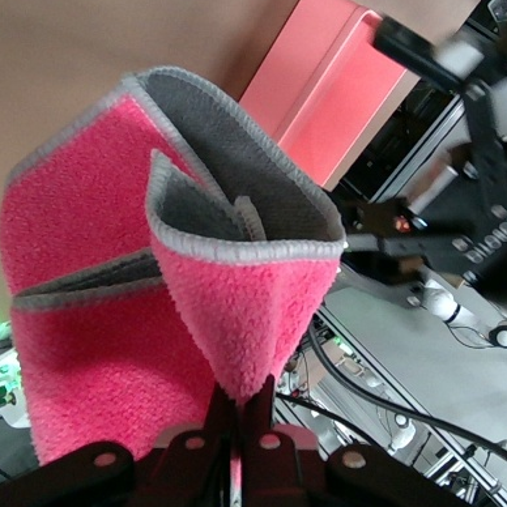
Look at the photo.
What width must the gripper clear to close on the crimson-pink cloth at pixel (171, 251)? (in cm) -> 11.3 cm
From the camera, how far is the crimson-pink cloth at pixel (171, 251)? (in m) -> 0.130 m
